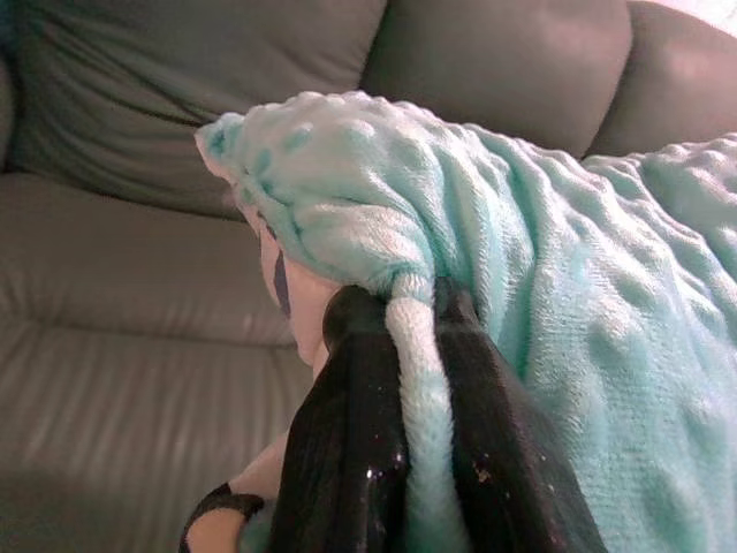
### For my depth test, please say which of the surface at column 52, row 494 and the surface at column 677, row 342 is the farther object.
The surface at column 52, row 494.

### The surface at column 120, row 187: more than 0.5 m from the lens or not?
Yes.

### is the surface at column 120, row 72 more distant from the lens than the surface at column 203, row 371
Yes.

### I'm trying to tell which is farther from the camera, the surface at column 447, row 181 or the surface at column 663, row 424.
The surface at column 447, row 181.

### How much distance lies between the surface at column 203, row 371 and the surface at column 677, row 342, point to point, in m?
About 0.50 m.

